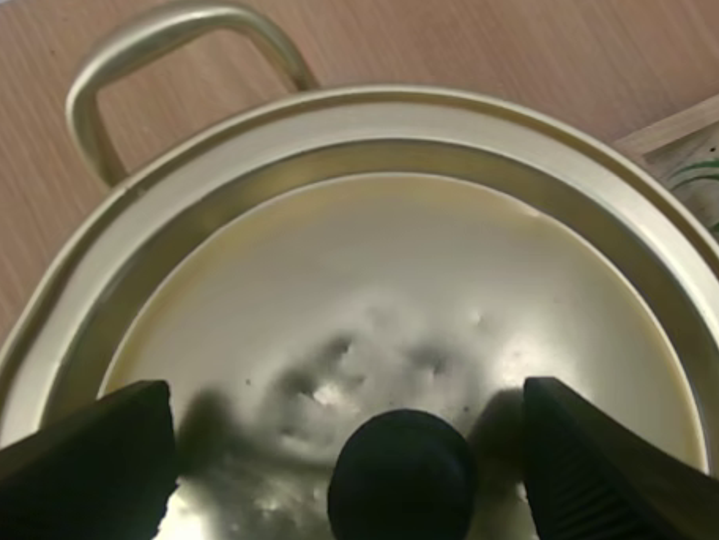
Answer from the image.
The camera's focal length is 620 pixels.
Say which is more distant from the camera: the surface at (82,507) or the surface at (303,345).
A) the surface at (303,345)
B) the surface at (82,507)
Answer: A
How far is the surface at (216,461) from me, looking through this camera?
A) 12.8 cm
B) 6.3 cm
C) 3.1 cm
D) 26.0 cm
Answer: A
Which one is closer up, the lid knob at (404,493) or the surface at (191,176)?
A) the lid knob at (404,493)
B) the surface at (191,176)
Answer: A
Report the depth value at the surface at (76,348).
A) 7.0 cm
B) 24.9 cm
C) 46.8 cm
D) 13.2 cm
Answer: D
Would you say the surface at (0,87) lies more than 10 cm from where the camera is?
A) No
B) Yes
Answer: B
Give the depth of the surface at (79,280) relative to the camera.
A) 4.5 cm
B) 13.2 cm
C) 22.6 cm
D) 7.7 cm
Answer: B
